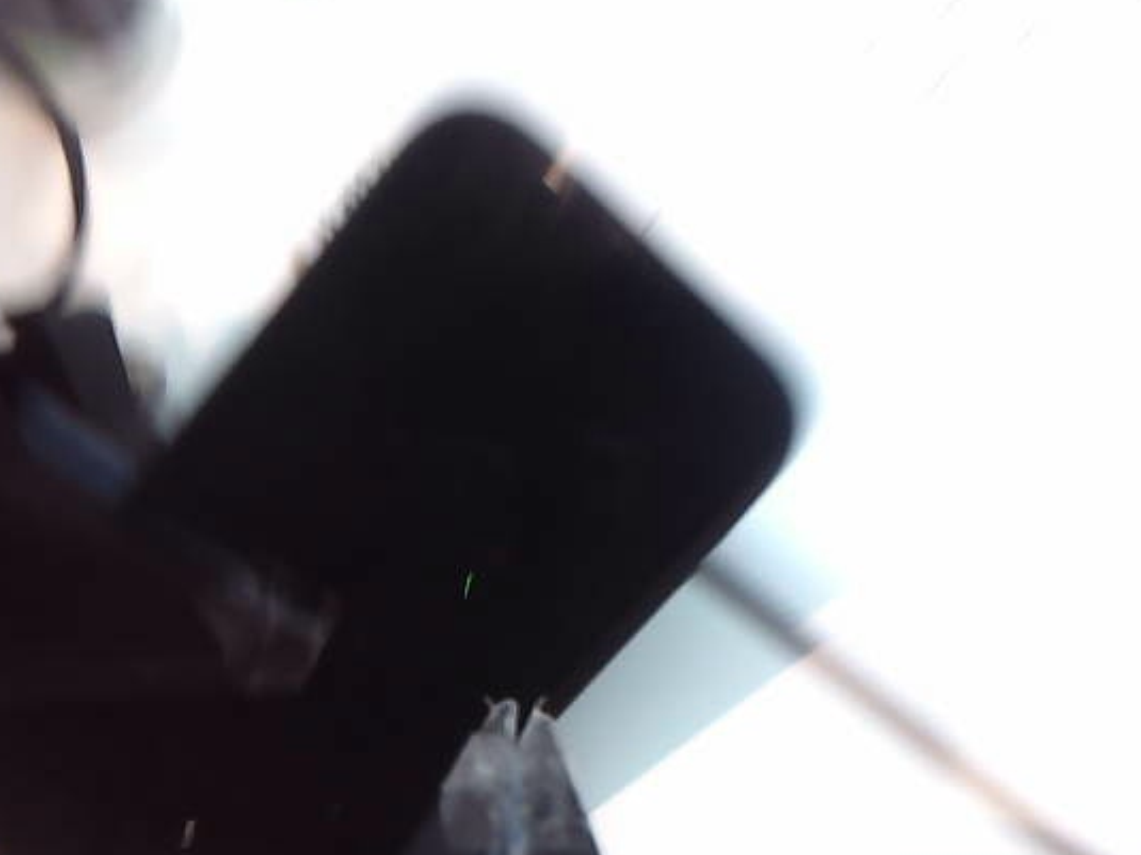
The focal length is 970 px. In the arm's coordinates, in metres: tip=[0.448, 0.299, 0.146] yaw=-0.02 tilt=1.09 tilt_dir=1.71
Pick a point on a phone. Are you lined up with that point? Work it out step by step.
Phone: pixel (483, 487)
Going straight down, the gripper lands at: (722, 826)
Gap right in the image: about -0.048 m
Gap up in the image: about 0.066 m
Image right, in the arm's axes = (cos(yaw), sin(yaw)) = (cos(-0.02), sin(-0.02)) = (1.000, -0.020)
Image up, in the arm's axes = (-sin(yaw), cos(yaw)) = (0.020, 1.000)
Move = gap right * image right + gap up * image up = -0.048 * (1.000, -0.020) + 0.066 * (0.020, 1.000) = (-0.047, 0.067) m
Goal = tip + move = (0.448, 0.299) + (-0.047, 0.067) = (0.401, 0.366) m
Length of the move = sqrt((-0.047)^2 + 0.067^2) = 0.082 m
Lined up (within 0.02 m)? 0.082 >= 0.02, so no
